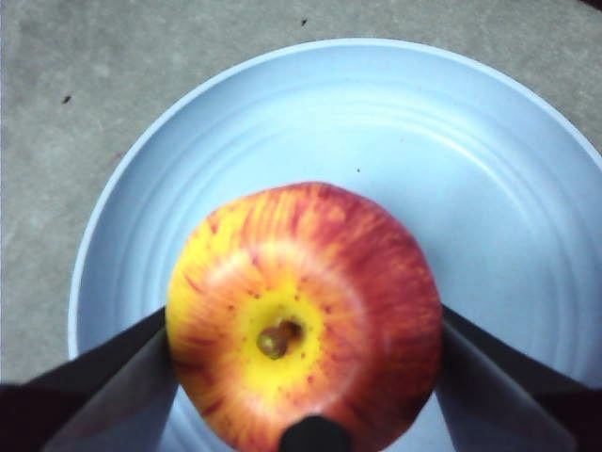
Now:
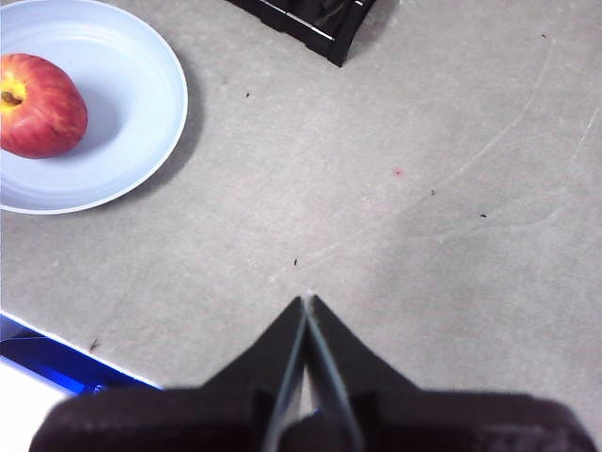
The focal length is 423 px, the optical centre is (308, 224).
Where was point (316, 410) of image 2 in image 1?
on the gripper
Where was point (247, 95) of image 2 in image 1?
out of view
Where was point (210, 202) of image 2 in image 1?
out of view
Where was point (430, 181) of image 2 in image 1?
out of view
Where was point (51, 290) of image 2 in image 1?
out of view
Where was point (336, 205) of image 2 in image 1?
out of view
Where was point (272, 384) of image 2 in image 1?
on the gripper
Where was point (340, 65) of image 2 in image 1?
out of view
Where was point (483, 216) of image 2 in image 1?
out of view
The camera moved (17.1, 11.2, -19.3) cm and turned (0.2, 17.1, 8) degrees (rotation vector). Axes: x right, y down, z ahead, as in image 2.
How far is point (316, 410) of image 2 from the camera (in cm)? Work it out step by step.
Match in image 1: it moves with the camera, so can't triangulate
Depth by eye ≈ 10.8 cm
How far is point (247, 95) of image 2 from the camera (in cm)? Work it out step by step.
Match in image 1: out of view, so can't triangulate
Depth by eye ≈ 40.6 cm
